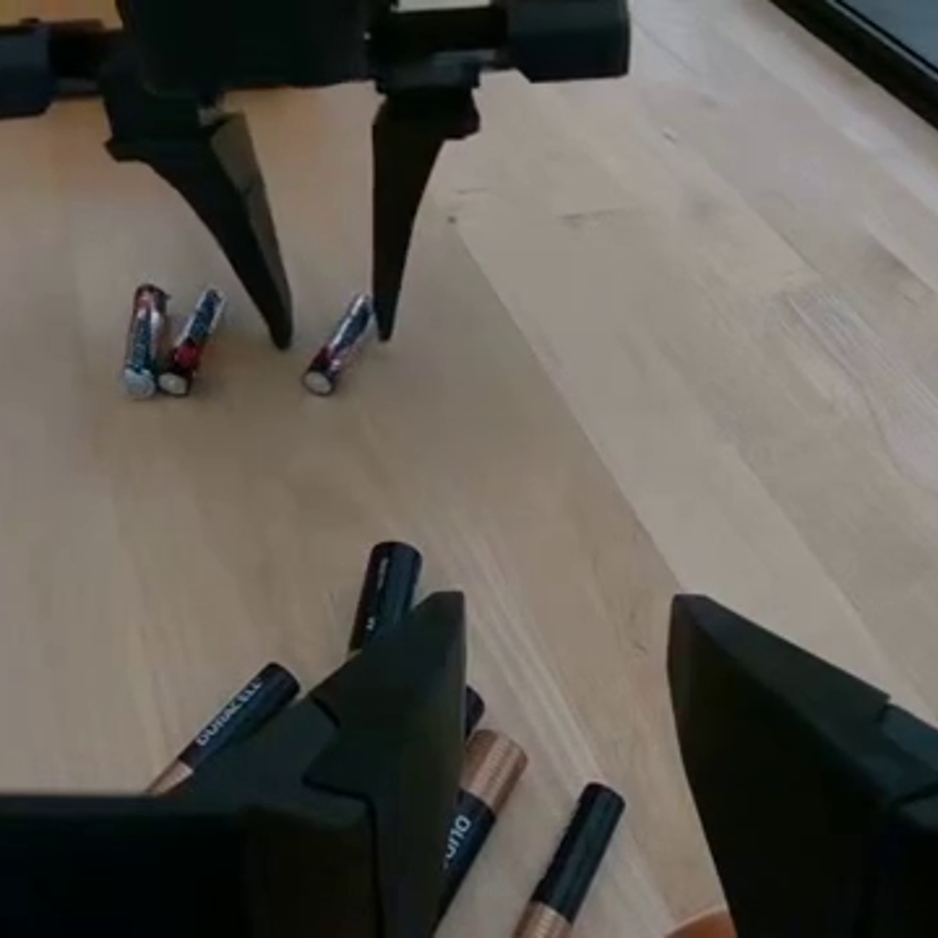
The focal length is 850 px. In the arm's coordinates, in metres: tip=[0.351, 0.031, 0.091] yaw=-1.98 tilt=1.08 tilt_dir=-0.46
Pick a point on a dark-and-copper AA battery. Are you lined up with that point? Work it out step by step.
Dark-and-copper AA battery: pixel (558, 895)
Spot straight below the gripper: (504, 861)
Gap right in the picture ≈ 0.011 m
Gap up in the picture ≈ -0.007 m
Picture right, in the arm's axes = (cos(yaw), sin(yaw)) = (cos(-1.98), sin(-1.98)) = (-0.398, -0.917)
Picture up, in the arm's axes = (-sin(yaw), cos(yaw)) = (0.917, -0.398)
Move = gap right · picture right + gap up · picture up = 0.011 · (-0.398, -0.917) + (-0.007) · (0.917, -0.398) = (-0.011, -0.007) m
New position = tip + move = (0.351, 0.031) + (-0.011, -0.007) = (0.340, 0.024) m
Distance to move = √((-0.011)² + (-0.007)²) = 0.013 m
Lined up (within 0.02 m)? 0.013 < 0.02, so yes
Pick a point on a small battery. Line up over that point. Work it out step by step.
Small battery: pixel (149, 321)
Spot straight below the gripper: (504, 861)
Gap right in the picture ≈ -0.111 m
Gap up in the picture ≈ 0.151 m
Picture right, in the arm's axes = (cos(yaw), sin(yaw)) = (cos(-1.98), sin(-1.98)) = (-0.398, -0.917)
Picture up, in the arm's axes = (-sin(yaw), cos(yaw)) = (0.917, -0.398)
Move = gap right · picture right + gap up · picture up = -0.111 · (-0.398, -0.917) + 0.151 · (0.917, -0.398) = (0.183, 0.042) m
New position = tip + move = (0.351, 0.031) + (0.183, 0.042) = (0.534, 0.073) m
Distance to move = √(0.183² + 0.042²) = 0.188 m
Lined up before the move (within 0.02 m)? 0.188 ≥ 0.02, so no
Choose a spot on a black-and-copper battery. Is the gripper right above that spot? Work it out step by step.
Black-and-copper battery: pixel (207, 316)
Spot straight below the gripper: (504, 861)
Gap right in the picture ≈ -0.096 m
Gap up in the picture ≈ 0.158 m
Picture right, in the arm's axes = (cos(yaw), sin(yaw)) = (cos(-1.98), sin(-1.98)) = (-0.398, -0.917)
Picture up, in the arm's axes = (-sin(yaw), cos(yaw)) = (0.917, -0.398)
Move = gap right · picture right + gap up · picture up = -0.096 · (-0.398, -0.917) + 0.158 · (0.917, -0.398) = (0.183, 0.025) m
New position = tip + move = (0.351, 0.031) + (0.183, 0.025) = (0.534, 0.056) m
Distance to move = √(0.183² + 0.025²) = 0.185 m
Lined up (within 0.02 m)? 0.185 ≥ 0.02, so no
